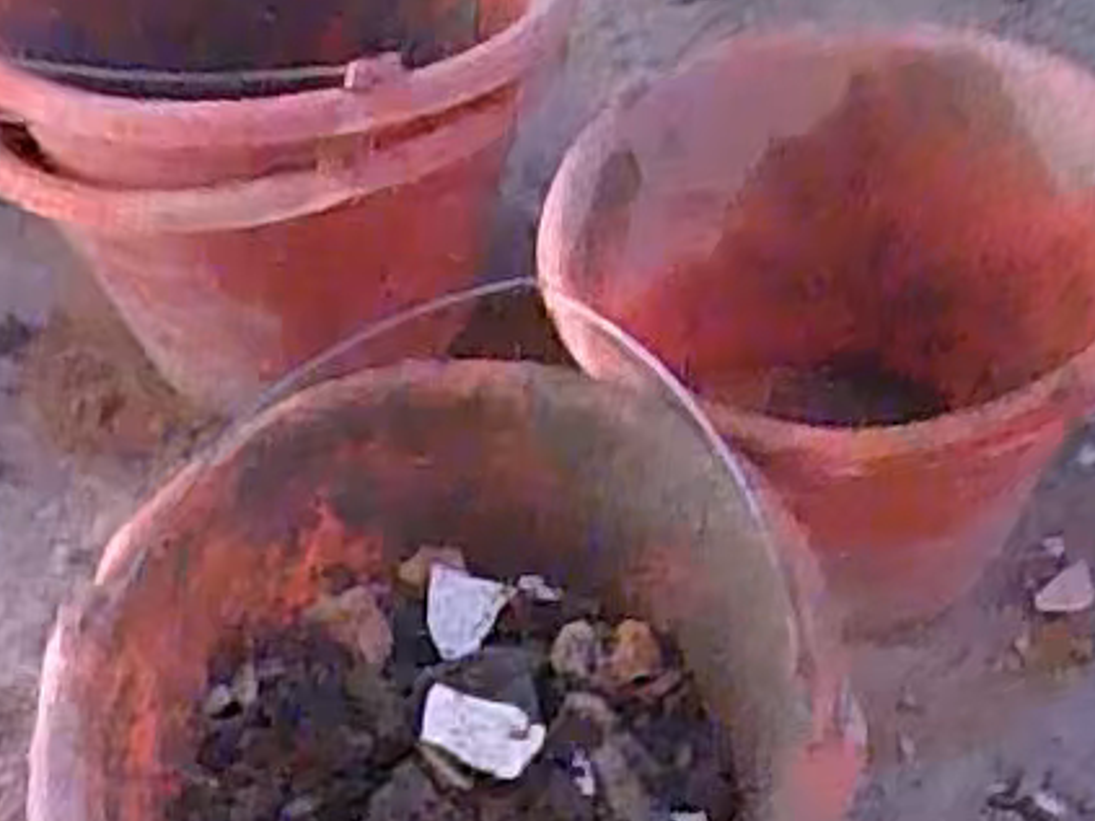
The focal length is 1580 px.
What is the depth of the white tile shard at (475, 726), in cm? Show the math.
Opposite edges: (422, 709), (540, 751)
Real span: about 3.9 cm
Span in the image = sqrt((540 - 422)^2 + (751 - 709)^2) = 125 px
Distance = focal length * real span / span in the image = 1580 * 3.9 / 125 = 49.3 cm
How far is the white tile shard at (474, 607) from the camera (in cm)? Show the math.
Opposite edges: (452, 564), (452, 662)
Real span: about 3.5 cm
Span in the image = 662 - 564 = 98 px
Distance = focal length * real span / span in the image = 1580 * 3.5 / 98 = 56.4 cm
